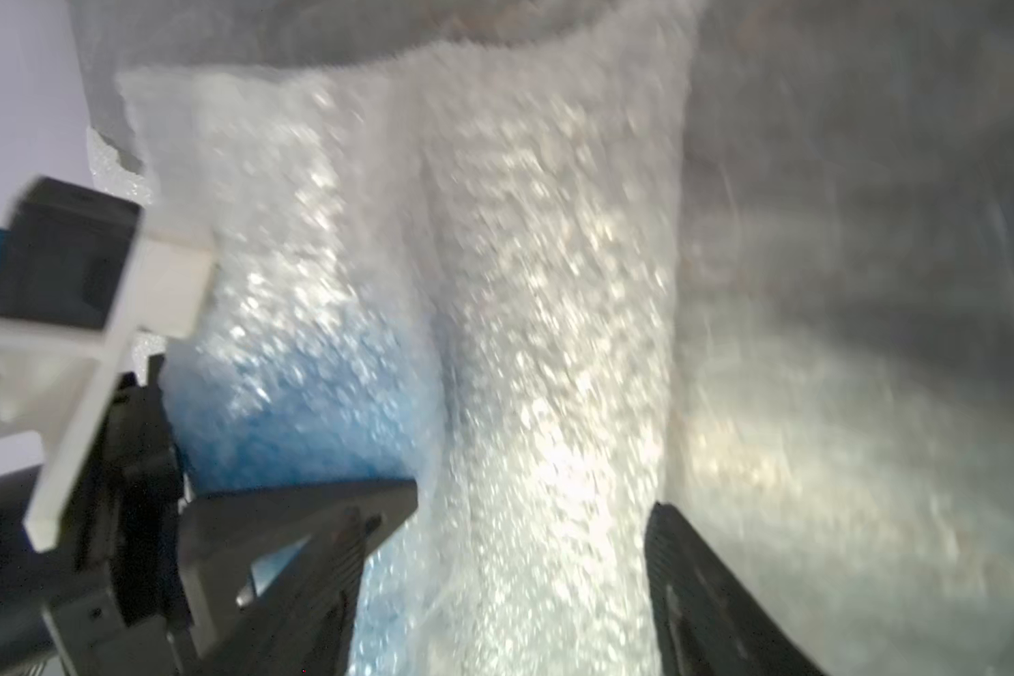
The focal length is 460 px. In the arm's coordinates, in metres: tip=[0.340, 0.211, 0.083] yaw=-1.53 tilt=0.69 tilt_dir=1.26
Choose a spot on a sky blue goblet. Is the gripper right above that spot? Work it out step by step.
Sky blue goblet: at (303, 414)
Where the gripper would land: (639, 394)
Error right in the image ≈ -0.086 m
Error up in the image ≈ -0.006 m
Image right, in the arm's axes = (cos(yaw), sin(yaw)) = (cos(-1.53), sin(-1.53)) = (0.041, -0.999)
Image up, in the arm's axes = (-sin(yaw), cos(yaw)) = (0.999, 0.041)
Move = error right · image right + error up · image up = -0.086 · (0.041, -0.999) + (-0.006) · (0.999, 0.041) = (-0.010, 0.086) m
Target = tip + move = (0.340, 0.211) + (-0.010, 0.086) = (0.330, 0.297) m
Length of the move = √((-0.010)² + 0.086²) = 0.087 m
Lined up (within 0.02 m)? 0.087 ≥ 0.02, so no
